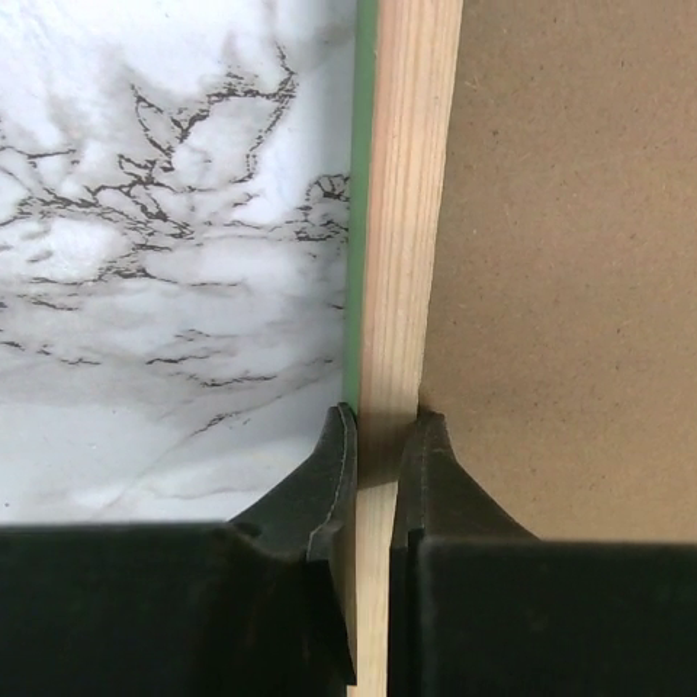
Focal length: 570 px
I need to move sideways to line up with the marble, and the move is 2 inches left.
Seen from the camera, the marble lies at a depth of 4 inches.
